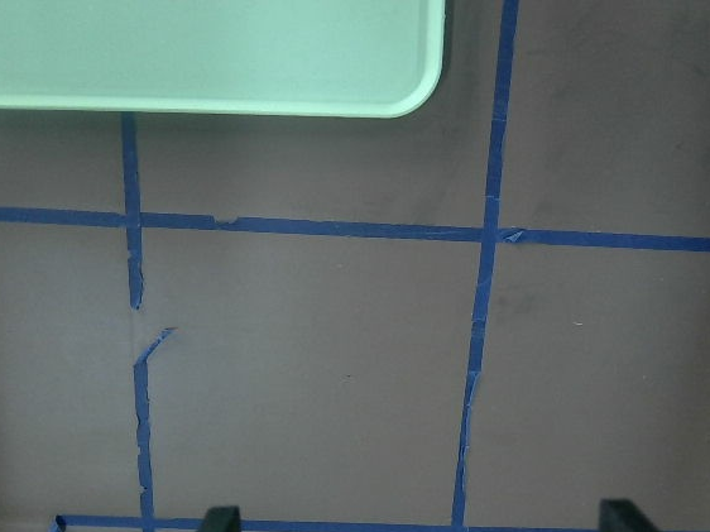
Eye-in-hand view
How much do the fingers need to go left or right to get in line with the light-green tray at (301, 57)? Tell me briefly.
From here, 6.0 cm left.
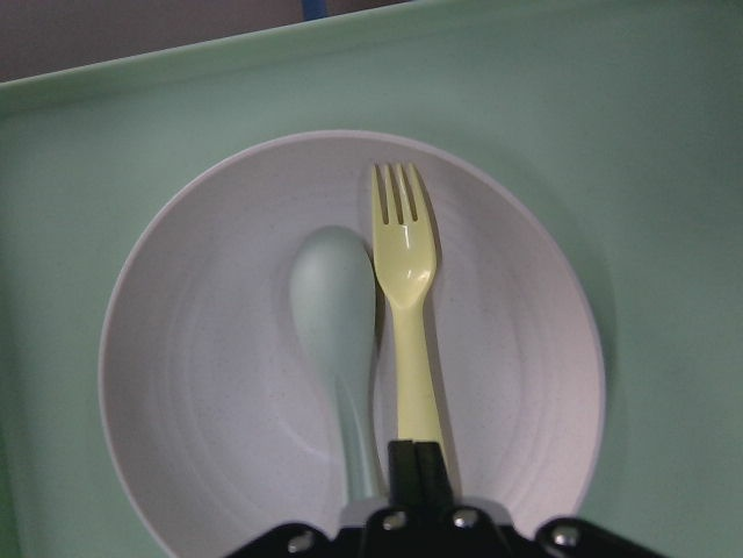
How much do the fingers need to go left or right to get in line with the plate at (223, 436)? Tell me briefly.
From here, 8.0 cm left.
